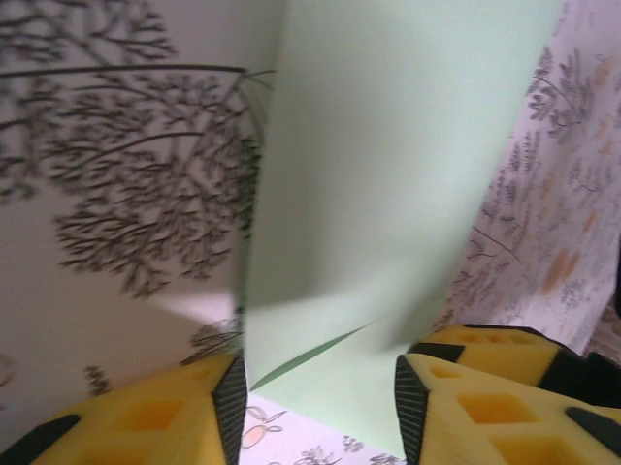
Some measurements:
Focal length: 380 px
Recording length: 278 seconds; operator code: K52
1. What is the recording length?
The recording length is 278 seconds.
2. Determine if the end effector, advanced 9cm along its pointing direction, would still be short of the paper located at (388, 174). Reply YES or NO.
NO
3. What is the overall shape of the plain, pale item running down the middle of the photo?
A long, rectangular strip
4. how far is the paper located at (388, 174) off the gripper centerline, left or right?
That's 2.0cm right.
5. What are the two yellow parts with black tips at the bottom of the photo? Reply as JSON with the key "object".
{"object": "gripper fingers"}
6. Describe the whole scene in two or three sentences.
A plain, pale green sheet with a crease or slit near its lower end lies across a light surface printed with dark leafy plants and touches of orange. Two yellow gripper fingers with black tips reach in from the bottom corners, on either side of the sheet's lower part. The lighting is uneven, with shadows over the upper left.
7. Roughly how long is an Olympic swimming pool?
50 metres
